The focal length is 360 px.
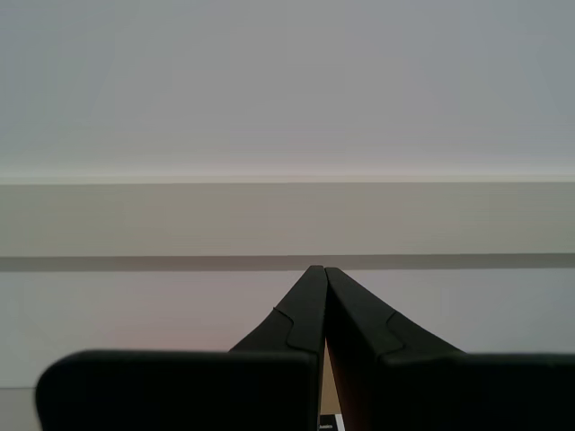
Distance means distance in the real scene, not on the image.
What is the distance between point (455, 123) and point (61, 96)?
364 mm

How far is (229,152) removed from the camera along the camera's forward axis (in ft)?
1.12

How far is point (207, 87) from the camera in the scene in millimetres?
328

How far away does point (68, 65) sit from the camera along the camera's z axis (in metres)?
0.31

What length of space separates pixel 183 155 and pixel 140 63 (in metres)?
0.09

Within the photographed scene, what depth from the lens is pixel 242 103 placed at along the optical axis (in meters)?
0.33

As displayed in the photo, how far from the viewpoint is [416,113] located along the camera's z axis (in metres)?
0.34

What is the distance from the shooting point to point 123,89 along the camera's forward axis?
31.9cm

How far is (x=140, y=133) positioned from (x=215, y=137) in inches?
2.68

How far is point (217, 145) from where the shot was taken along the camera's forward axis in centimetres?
33.8

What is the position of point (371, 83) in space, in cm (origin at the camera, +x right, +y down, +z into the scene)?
(7.8, -12.4, 32.9)

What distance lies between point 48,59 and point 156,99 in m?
0.10

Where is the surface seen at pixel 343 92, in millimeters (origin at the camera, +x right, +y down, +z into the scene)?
(53, -116, 333)

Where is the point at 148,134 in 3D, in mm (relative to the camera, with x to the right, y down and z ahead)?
(-129, -76, 328)

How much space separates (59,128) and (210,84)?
0.14 meters

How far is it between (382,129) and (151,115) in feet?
0.72

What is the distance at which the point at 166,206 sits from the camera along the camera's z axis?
1.075 ft

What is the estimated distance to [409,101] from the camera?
33.4 cm
